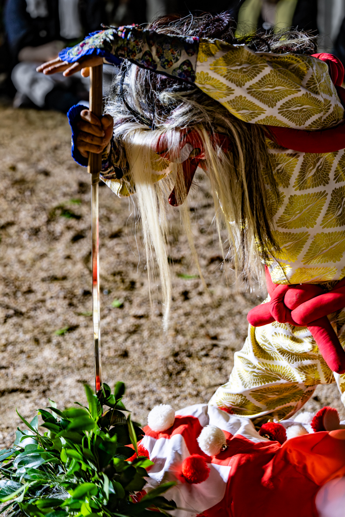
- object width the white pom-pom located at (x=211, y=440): 0.2 feet.
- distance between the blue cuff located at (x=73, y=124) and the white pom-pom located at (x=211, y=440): 2.3 feet.
